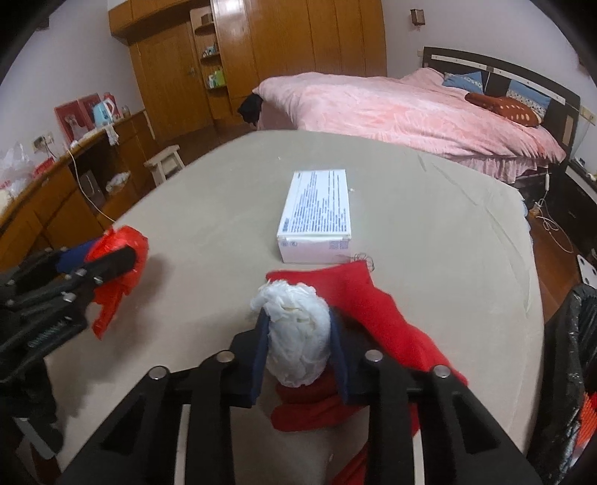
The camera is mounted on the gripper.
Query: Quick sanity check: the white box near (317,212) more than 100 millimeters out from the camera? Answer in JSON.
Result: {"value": true}
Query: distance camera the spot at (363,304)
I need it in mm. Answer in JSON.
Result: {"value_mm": 118}
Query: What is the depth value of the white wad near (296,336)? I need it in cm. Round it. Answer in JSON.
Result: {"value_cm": 10}
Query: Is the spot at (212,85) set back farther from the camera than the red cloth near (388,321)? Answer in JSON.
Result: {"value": true}
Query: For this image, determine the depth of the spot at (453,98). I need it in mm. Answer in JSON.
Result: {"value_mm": 917}
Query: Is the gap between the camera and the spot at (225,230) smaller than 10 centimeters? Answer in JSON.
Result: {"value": false}
